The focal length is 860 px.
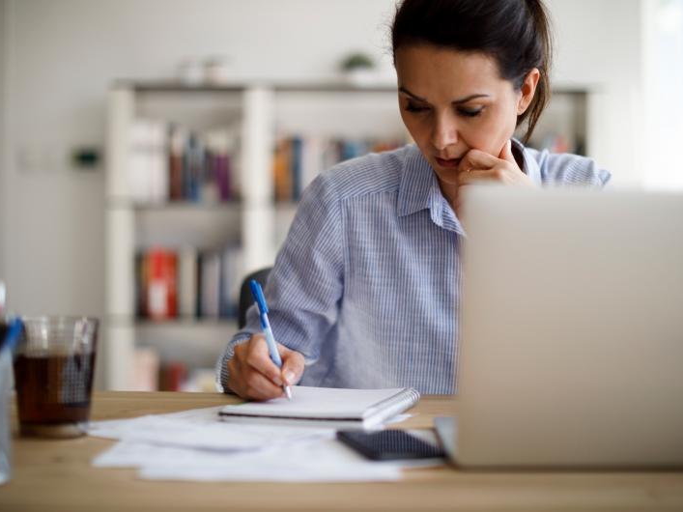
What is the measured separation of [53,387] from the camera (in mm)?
899

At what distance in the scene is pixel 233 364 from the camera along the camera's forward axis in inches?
47.3

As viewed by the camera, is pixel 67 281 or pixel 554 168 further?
pixel 67 281

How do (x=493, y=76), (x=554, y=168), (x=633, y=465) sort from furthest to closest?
(x=554, y=168), (x=493, y=76), (x=633, y=465)

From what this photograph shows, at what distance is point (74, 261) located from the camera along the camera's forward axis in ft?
14.2

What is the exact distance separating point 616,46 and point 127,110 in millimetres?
2457

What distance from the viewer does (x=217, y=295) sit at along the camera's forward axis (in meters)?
4.09

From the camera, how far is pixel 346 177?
1610 millimetres

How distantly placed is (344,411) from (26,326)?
37 centimetres

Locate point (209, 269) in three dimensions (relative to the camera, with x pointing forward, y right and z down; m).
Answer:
(4.07, -0.63, 0.06)

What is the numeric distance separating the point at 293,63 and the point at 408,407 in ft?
11.3

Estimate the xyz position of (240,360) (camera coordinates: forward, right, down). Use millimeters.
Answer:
(1182, -139, 144)

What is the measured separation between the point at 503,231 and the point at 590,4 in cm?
399

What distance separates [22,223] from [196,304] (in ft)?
3.41

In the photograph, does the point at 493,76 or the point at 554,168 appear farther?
the point at 554,168

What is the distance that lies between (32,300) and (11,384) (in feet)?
12.3

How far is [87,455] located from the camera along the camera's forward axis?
2.73ft

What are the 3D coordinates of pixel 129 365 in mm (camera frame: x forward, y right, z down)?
(4080, -1005, 521)

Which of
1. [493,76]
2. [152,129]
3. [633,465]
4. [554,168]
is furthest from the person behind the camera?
[152,129]

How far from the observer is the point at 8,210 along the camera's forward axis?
435cm

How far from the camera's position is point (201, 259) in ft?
13.4

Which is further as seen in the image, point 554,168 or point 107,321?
point 107,321

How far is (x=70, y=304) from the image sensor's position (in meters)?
4.34
